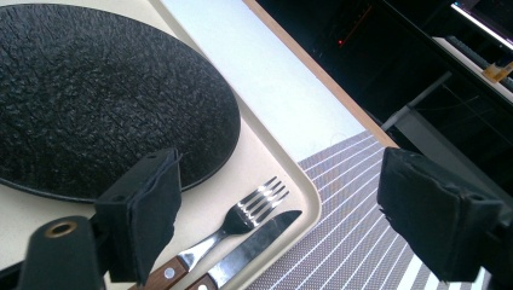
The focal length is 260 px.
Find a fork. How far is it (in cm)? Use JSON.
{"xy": [246, 214], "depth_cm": 21.3}
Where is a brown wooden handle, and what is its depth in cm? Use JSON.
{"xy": [166, 276], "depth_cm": 15.3}
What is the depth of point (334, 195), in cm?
28.7
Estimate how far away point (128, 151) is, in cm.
18.7
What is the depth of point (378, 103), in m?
1.613
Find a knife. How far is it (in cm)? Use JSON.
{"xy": [253, 245], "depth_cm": 19.7}
